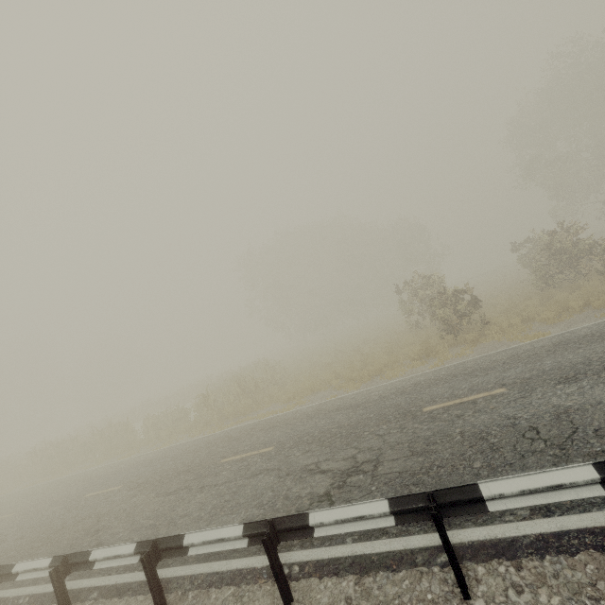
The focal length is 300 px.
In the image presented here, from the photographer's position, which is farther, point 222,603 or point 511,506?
point 222,603

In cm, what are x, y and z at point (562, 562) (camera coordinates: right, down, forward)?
(255, 255, 297)

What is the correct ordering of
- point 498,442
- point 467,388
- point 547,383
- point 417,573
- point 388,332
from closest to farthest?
point 417,573
point 498,442
point 547,383
point 467,388
point 388,332

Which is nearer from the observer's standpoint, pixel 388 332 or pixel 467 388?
pixel 467 388

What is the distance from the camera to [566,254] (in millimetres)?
15227

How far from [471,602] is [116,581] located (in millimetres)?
5632

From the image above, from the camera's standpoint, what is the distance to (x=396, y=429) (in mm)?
6586

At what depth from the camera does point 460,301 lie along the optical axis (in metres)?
13.8

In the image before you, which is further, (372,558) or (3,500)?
(3,500)

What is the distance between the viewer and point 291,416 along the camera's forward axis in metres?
10.9

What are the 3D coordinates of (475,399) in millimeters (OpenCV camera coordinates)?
(3770, 2106, 6574)

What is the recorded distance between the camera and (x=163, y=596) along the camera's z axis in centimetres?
428

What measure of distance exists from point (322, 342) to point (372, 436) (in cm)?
3144

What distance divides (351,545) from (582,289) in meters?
13.3

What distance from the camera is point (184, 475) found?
28.9 ft

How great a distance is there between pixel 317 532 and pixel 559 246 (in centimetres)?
1830

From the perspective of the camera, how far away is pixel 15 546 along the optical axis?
27.3 ft

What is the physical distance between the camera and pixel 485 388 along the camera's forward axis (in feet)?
22.7

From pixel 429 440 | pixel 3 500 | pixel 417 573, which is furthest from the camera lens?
pixel 3 500

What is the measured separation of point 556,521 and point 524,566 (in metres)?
0.63
